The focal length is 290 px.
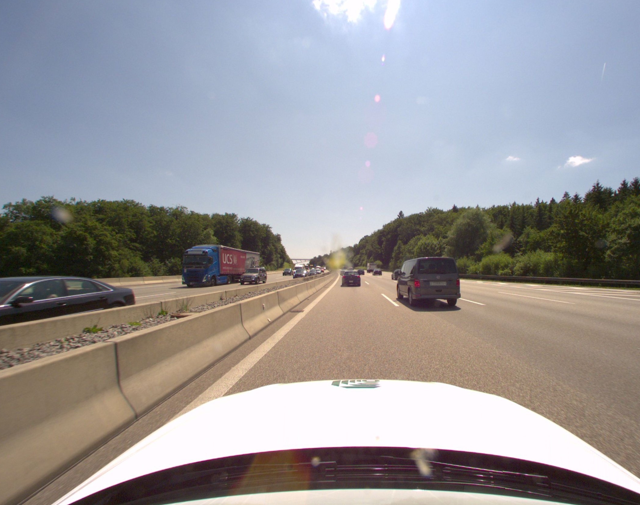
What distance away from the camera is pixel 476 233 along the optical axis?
2537 inches

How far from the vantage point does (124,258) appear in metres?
83.3

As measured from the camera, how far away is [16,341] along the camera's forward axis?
4.26 metres

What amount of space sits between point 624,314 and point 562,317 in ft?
7.03

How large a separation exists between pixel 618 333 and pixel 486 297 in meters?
8.77

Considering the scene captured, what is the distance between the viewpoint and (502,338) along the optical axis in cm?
585

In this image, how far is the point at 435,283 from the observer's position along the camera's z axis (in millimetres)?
9725

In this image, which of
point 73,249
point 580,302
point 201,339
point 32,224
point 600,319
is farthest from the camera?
point 73,249

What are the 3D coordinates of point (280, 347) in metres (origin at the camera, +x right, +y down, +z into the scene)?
(-0.76, 1.88, 5.89)

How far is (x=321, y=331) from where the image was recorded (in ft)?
24.1

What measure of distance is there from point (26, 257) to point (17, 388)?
86355mm

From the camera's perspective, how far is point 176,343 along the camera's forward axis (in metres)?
4.24

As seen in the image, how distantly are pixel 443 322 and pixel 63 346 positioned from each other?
7.83 meters

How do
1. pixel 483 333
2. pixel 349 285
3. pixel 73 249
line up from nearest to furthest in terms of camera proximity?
pixel 483 333 < pixel 349 285 < pixel 73 249

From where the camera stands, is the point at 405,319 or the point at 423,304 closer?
the point at 405,319

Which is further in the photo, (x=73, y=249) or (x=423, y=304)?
(x=73, y=249)

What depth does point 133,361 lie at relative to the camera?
345 centimetres

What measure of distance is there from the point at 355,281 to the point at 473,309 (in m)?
14.7

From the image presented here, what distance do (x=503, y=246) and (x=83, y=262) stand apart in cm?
9673

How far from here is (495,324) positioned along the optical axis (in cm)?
730

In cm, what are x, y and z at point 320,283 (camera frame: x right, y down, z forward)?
(21, 264, 2477)

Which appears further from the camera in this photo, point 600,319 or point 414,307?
point 414,307

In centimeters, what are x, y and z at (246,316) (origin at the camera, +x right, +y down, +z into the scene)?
(-165, 148, 695)
